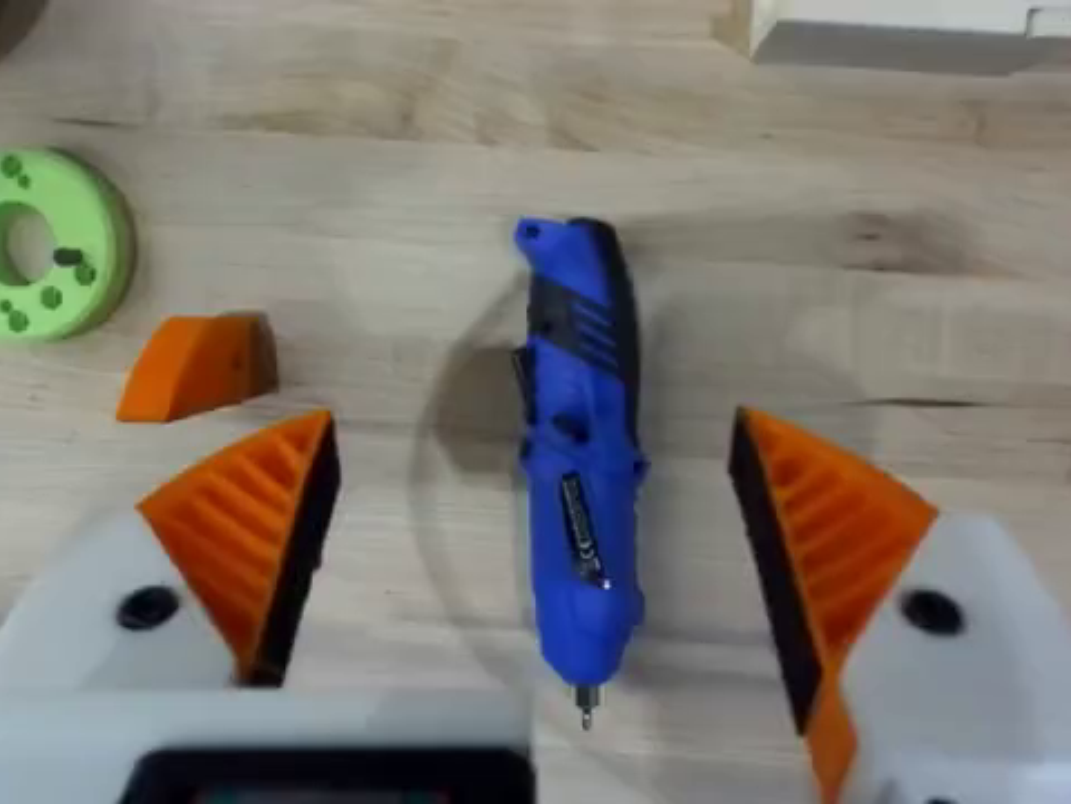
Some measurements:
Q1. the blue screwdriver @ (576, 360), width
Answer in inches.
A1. 2.0

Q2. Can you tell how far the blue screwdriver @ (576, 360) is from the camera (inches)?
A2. 13.4

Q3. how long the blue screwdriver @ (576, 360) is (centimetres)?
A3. 21.5

